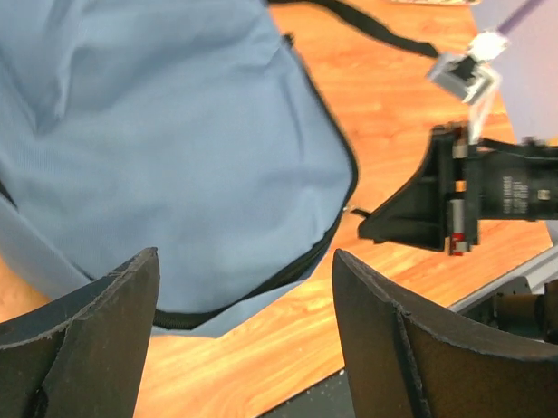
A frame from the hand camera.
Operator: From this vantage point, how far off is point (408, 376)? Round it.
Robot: 8cm or so.
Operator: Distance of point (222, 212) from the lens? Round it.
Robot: The depth is 31cm.
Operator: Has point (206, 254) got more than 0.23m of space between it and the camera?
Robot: yes
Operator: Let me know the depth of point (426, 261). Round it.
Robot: 55cm.
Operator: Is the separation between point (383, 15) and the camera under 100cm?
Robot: yes
